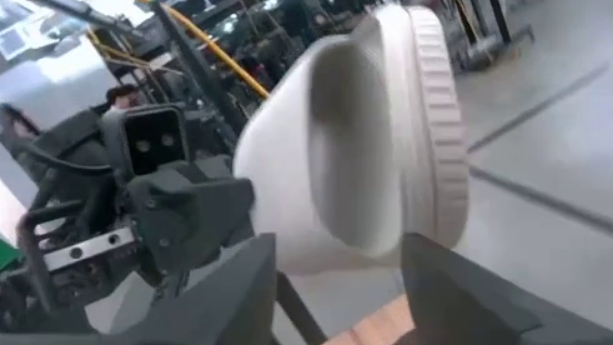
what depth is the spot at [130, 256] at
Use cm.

It's about 23.5 centimetres away.

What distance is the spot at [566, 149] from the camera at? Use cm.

It's about 248.3 centimetres away.

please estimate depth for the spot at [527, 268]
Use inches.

It's 72.6 inches away.

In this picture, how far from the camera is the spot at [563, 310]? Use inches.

Looks like 2.6 inches.

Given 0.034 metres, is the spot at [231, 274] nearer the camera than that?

No.

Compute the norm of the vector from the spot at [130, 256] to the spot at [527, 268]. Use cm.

Straight line: 199.3 centimetres.

